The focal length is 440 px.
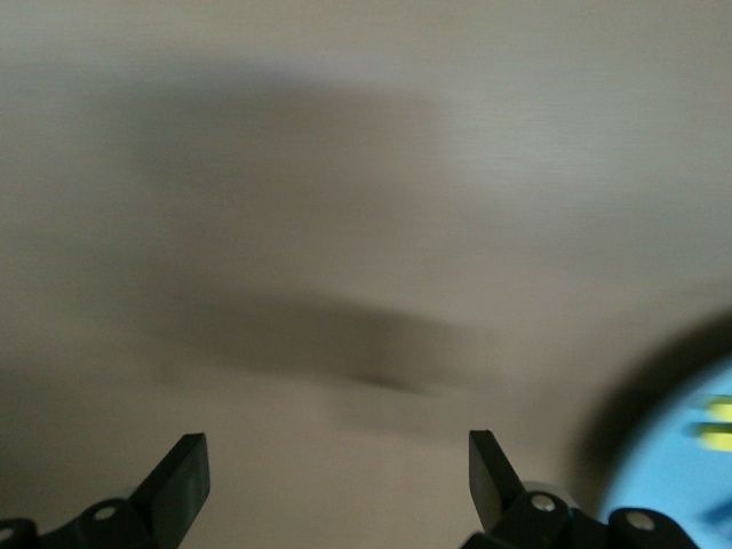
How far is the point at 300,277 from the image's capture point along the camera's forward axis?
0.619 feet

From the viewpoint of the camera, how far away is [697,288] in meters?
0.19

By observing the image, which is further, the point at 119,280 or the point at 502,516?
the point at 119,280

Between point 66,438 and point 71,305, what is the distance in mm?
73

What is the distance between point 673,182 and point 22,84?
25.6cm

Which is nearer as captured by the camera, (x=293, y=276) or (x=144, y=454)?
(x=293, y=276)

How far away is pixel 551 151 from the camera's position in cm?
17.1

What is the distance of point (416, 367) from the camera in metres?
0.20

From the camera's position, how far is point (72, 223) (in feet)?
0.60

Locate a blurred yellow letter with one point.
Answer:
(719, 440)

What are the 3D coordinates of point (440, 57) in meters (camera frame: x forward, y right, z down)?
(0.162, 0.027, -0.080)

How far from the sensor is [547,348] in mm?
196

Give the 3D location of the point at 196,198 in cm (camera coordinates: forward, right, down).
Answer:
(18.0, -7.0, -3.2)

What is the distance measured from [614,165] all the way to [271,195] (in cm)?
13.6

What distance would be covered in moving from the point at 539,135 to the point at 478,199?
3.3cm

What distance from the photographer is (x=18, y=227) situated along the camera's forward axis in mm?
185

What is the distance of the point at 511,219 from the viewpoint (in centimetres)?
18.0

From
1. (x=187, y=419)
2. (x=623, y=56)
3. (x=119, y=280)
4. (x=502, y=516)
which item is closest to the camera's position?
(x=502, y=516)
